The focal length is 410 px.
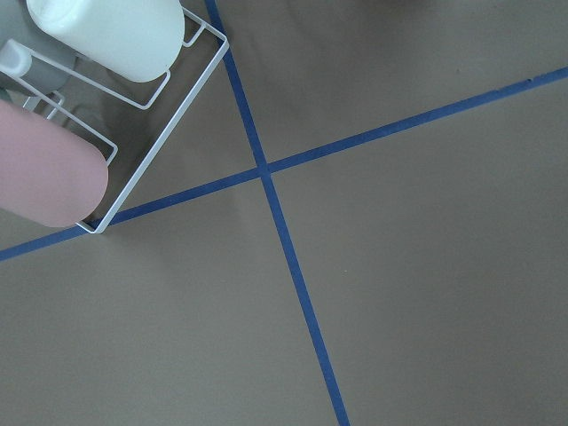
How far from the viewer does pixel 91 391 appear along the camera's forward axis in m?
0.395

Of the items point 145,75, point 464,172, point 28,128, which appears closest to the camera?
point 28,128

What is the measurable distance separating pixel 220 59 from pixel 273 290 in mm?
229

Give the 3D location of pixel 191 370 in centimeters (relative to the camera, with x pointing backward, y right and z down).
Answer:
(-39.2, -8.8, 14.7)

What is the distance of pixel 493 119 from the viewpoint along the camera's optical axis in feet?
1.269

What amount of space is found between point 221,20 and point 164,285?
26.2cm

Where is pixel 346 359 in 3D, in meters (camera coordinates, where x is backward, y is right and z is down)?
(-0.386, 0.058, 0.135)

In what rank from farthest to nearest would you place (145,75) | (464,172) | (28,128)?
(464,172), (145,75), (28,128)

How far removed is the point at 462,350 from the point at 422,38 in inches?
11.61

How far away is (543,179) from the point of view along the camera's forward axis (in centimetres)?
38.3

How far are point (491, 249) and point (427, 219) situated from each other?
0.212 feet

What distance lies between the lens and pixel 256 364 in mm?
389

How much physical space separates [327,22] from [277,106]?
0.094 meters

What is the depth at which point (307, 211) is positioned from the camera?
392mm

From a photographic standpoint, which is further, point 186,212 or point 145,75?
point 186,212

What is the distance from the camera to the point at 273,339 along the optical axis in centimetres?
38.9

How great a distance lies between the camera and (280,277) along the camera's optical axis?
39.1cm

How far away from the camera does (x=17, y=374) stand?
39.9cm

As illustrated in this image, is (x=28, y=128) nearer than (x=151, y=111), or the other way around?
(x=28, y=128)

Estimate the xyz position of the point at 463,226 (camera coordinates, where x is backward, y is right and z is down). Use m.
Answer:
(-0.385, 0.167, 0.011)

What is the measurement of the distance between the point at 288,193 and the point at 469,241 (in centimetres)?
17.4

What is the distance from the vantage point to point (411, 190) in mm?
388
